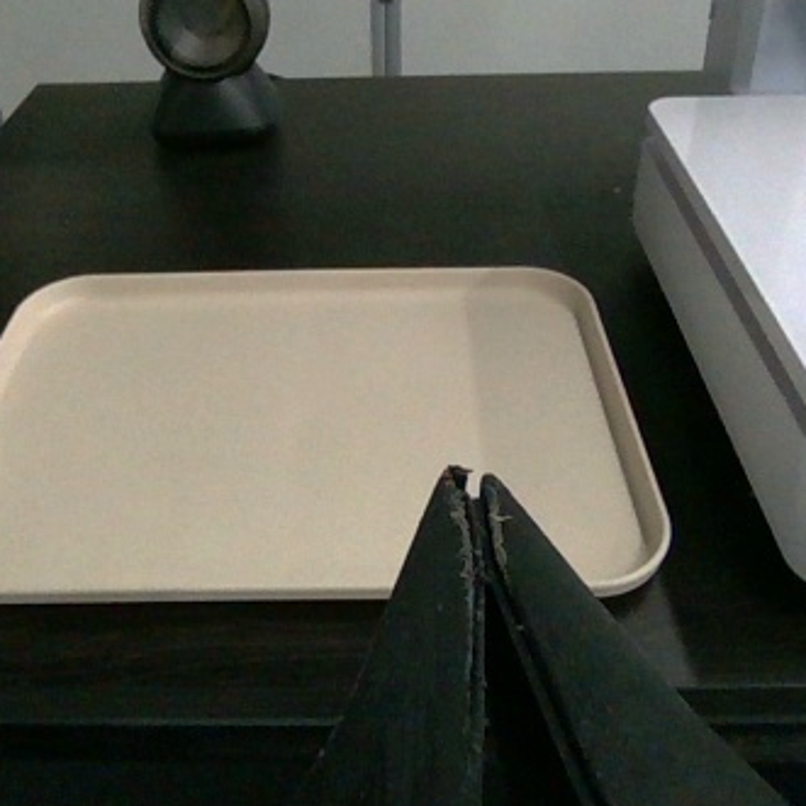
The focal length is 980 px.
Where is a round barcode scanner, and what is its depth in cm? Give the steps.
Location: (200, 3)
Edges: (152, 52), (263, 42)
Apparent size = sqrt((263 - 152)^2 + (52 - 42)^2) = 111 px
Actual size: about 8.0 cm
Depth = focal length * actual size / apparent size = 980 * 8.0 / 111 = 70.6 cm
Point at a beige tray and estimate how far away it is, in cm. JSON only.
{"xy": [169, 434], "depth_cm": 45.1}
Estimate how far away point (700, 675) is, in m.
0.336
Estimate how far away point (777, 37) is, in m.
0.606
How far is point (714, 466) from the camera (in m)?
0.418
